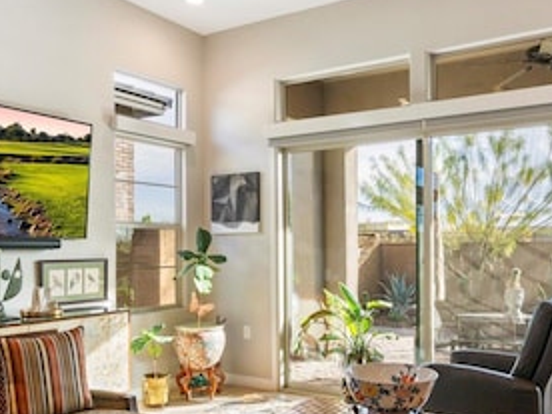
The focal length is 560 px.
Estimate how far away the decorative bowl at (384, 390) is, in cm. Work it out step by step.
Edges: (343, 381), (434, 386)
Physical span ≈ 33.1 cm
Span in pixels = √((434 - 343)² + (386 - 381)²) = 91 px
Depth = focal length × physical span / span in pixels = 560 × 33.1 / 91 = 203.7 cm
